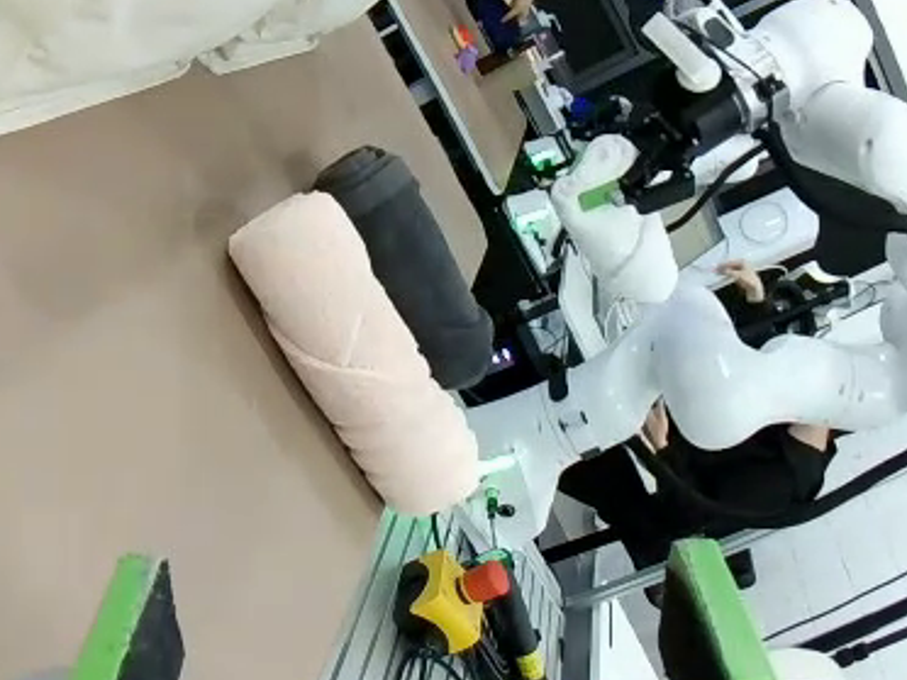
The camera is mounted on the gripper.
Is the fluffy cream towel near column 337, row 325 located up or down from the dark grey towel near column 369, row 179, as seen in the picture?
a. up
b. down
b
Is the fluffy cream towel near column 337, row 325 narrower than 10 cm or not?
a. No
b. Yes
b
